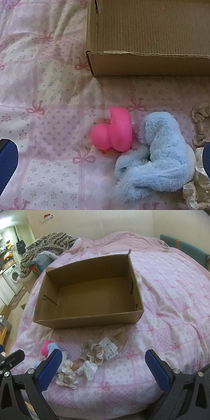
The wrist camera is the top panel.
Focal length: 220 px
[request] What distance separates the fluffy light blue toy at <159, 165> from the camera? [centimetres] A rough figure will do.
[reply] Around 18 cm
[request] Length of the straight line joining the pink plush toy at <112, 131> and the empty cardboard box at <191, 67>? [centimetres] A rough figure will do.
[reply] Around 12 cm
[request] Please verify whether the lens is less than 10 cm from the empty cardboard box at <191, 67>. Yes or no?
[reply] No
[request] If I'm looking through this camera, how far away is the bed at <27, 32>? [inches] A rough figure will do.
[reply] Around 12 in
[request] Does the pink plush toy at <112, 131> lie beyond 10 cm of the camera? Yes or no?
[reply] Yes
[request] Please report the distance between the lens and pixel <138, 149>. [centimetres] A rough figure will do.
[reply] Around 23 cm
